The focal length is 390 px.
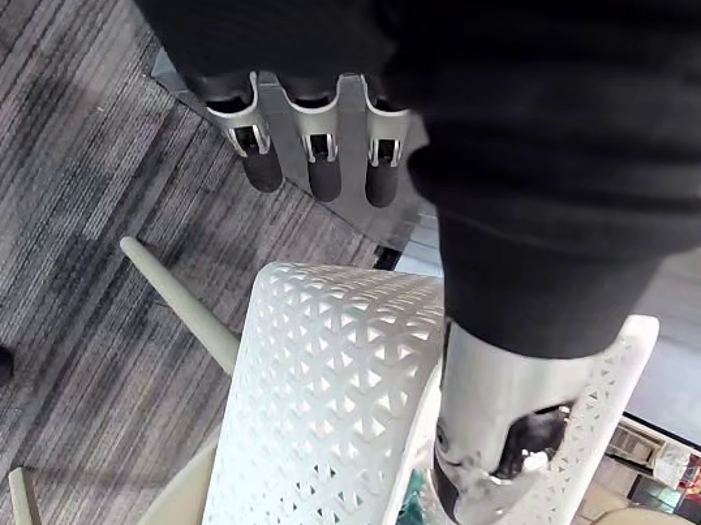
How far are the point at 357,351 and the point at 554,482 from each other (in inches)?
10.17

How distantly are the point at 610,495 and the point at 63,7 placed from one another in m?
0.783

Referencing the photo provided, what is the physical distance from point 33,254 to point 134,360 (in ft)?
0.629

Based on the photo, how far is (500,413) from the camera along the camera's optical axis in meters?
0.078

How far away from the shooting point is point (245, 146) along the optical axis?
5.35 inches

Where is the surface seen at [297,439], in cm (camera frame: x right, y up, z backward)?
(-2.1, -7.1, -15.2)

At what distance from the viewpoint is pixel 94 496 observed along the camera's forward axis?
592 mm

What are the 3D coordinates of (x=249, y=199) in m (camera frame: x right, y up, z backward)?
(-0.160, 0.097, -0.635)

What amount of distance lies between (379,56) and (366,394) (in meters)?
0.098

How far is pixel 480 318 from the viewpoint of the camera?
0.231 ft

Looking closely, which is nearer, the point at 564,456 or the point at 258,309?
the point at 258,309

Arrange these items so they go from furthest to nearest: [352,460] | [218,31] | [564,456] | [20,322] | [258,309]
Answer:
1. [20,322]
2. [564,456]
3. [258,309]
4. [352,460]
5. [218,31]

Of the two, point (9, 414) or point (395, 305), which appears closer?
point (395, 305)

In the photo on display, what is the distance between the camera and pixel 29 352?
50.9 cm

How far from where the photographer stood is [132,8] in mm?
495

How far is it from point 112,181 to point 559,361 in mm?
577

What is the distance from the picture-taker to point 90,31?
476mm

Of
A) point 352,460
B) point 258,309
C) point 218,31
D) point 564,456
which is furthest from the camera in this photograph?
point 564,456

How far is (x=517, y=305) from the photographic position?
0.064 m

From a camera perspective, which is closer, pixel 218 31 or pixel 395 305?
pixel 218 31

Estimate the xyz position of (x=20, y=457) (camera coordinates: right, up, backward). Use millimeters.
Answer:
(-448, -265, -525)

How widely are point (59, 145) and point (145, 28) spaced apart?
0.174 meters

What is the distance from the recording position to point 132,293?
0.562m
